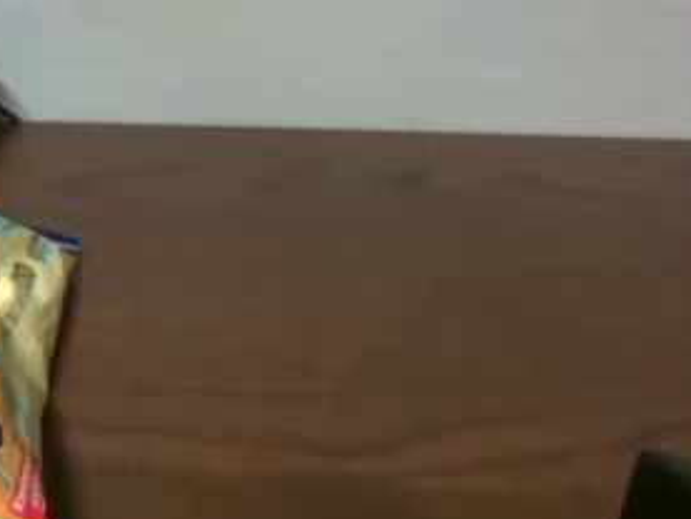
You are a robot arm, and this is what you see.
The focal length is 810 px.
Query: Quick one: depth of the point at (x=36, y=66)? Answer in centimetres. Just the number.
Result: 56.1
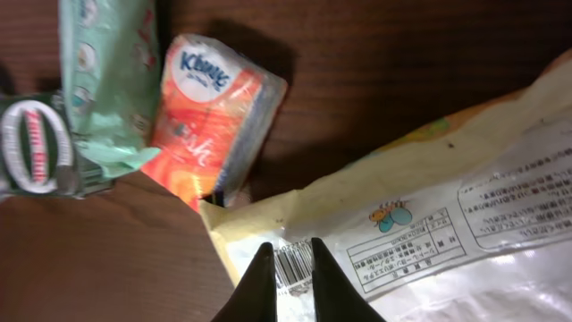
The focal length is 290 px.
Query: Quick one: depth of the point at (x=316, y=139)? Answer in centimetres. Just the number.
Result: 14.4
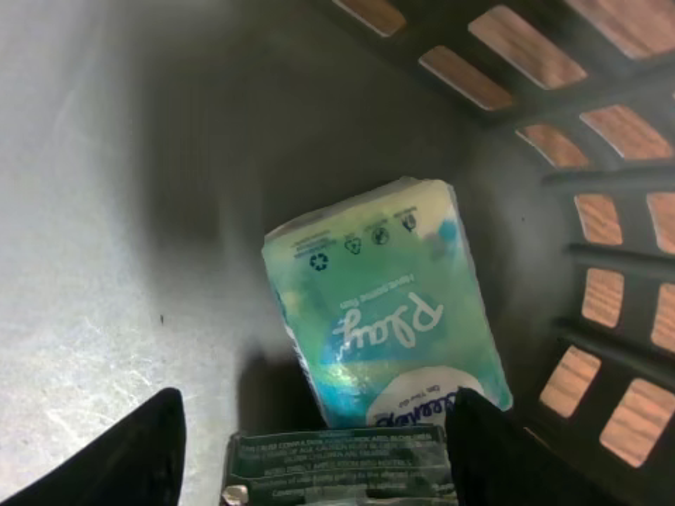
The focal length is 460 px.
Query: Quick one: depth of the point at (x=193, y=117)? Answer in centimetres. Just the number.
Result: 12.8
